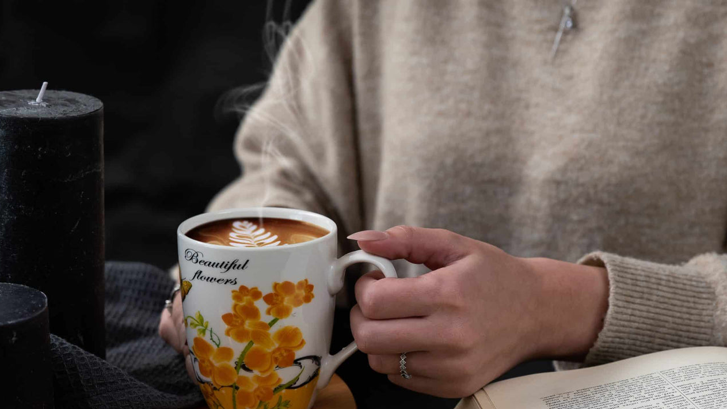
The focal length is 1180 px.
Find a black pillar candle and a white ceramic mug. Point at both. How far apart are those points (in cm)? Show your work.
Black pillar candle: pixel (42, 202), depth ≈ 60.7 cm
White ceramic mug: pixel (264, 317), depth ≈ 61.8 cm
Difference in the image plane ≈ 12.7 cm
Depth difference = 61.8 - 60.7 = 1.1 cm
Straight-line distance = √(difference in the image plane² + depth difference²) = √(12.7² + 1.1²) = 12.7 cm
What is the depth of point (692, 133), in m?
0.838
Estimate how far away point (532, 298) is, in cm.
66.6
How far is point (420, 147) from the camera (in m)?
0.874
